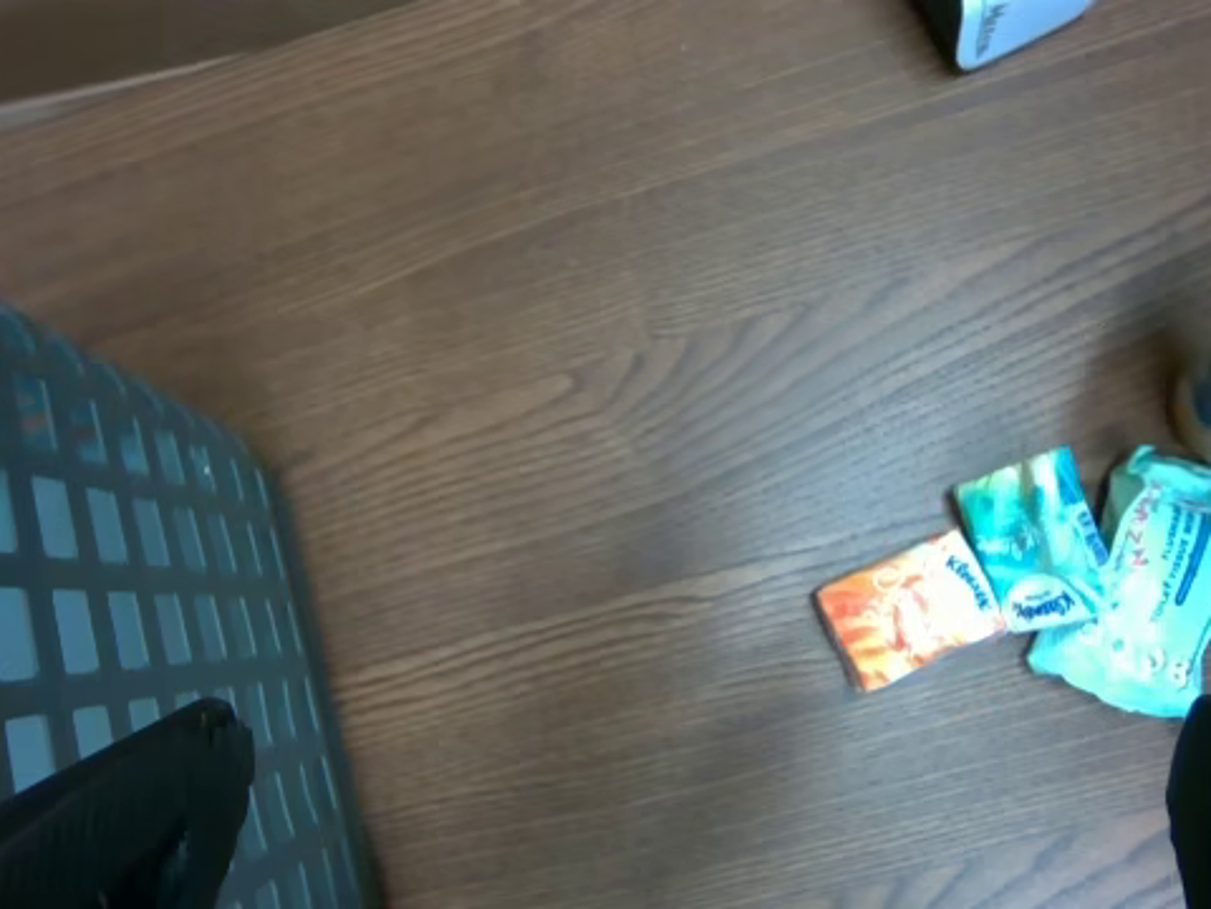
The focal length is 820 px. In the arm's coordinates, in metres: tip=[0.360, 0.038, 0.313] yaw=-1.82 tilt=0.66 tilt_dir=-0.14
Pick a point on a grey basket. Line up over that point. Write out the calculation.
Grey basket: pixel (89, 584)
Spot straight below the gripper: (736, 649)
Gap right in the picture: about -0.198 m
Gap up in the picture: about 0.024 m
Picture right, in the arm's axes = (cos(yaw), sin(yaw)) = (cos(-1.82), sin(-1.82)) = (-0.247, -0.969)
Picture up, in the arm's axes = (-sin(yaw), cos(yaw)) = (0.969, -0.247)
Move = gap right * picture right + gap up * picture up = -0.198 * (-0.247, -0.969) + 0.024 * (0.969, -0.247) = (0.072, 0.186) m
New position = tip + move = (0.360, 0.038) + (0.072, 0.186) = (0.432, 0.224) m
Distance to move = sqrt(0.072^2 + 0.186^2) = 0.199 m
Lined up before moving (within 0.02 m)? 0.199 >= 0.02, so no
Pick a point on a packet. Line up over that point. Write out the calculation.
Packet: pixel (1194, 516)
Spot straight below the gripper: (736, 649)
Gap right in the picture: about 0.211 m
Gap up in the picture: about 0.061 m
Picture right, in the arm's axes = (cos(yaw), sin(yaw)) = (cos(-1.82), sin(-1.82)) = (-0.247, -0.969)
Picture up, in the arm's axes = (-sin(yaw), cos(yaw)) = (0.969, -0.247)
Move = gap right * picture right + gap up * picture up = 0.211 * (-0.247, -0.969) + 0.061 * (0.969, -0.247) = (0.007, -0.220) m
New position = tip + move = (0.360, 0.038) + (0.007, -0.220) = (0.367, -0.182) m
Distance to move = sqrt(0.007^2 + (-0.220)^2) = 0.220 m
Lined up before moving (within 0.02 m)? 0.220 >= 0.02, so no
